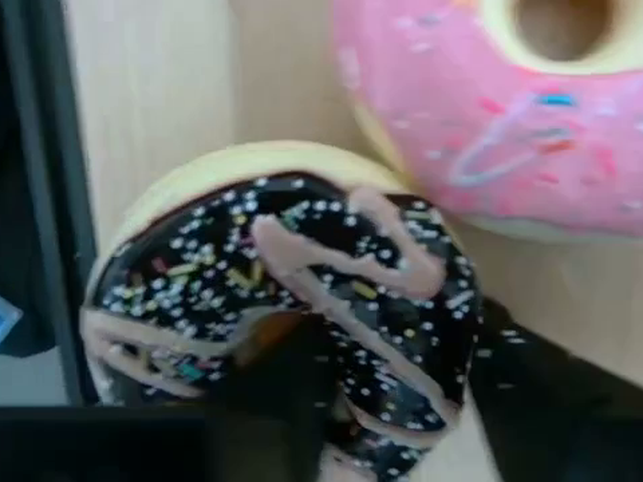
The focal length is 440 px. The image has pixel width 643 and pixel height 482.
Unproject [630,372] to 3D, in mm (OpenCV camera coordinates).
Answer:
(68, 29, 89)

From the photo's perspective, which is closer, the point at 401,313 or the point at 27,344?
the point at 401,313

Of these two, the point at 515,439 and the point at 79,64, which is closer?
the point at 515,439

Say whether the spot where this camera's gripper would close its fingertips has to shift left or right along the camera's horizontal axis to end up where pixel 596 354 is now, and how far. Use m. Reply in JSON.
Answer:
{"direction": "right", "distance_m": 0.041}

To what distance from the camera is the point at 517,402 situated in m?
0.072

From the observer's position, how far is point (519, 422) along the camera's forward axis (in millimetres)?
73

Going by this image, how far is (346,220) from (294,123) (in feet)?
0.122

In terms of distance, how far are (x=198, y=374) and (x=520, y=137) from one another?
0.071 m

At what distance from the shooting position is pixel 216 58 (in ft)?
0.324

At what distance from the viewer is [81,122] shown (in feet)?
0.368

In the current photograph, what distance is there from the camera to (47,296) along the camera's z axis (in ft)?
0.411

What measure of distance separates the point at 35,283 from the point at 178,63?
0.239 feet

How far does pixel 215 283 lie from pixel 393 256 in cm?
3.1

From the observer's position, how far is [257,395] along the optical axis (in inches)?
2.43

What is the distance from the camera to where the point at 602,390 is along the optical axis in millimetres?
59

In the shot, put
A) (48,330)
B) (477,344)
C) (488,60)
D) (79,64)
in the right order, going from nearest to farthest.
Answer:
1. (488,60)
2. (477,344)
3. (79,64)
4. (48,330)

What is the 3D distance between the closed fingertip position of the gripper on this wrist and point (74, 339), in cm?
9.2

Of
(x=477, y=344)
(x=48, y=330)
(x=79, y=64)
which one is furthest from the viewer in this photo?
(x=48, y=330)

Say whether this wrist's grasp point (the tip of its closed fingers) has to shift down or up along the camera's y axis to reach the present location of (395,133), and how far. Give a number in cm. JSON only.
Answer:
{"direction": "up", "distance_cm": 3.6}

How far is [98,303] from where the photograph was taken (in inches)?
3.21

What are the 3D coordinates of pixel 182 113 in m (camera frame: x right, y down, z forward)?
(-0.032, -0.030, 0.104)

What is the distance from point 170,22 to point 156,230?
0.054 m

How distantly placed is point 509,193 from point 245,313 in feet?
0.162

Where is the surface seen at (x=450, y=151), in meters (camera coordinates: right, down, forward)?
(0.020, -0.013, 0.064)

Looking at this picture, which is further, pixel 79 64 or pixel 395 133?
pixel 79 64

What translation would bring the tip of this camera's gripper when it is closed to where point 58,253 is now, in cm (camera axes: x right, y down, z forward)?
(-8.9, -1.6, 1.3)

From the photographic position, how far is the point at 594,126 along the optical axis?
0.059 m
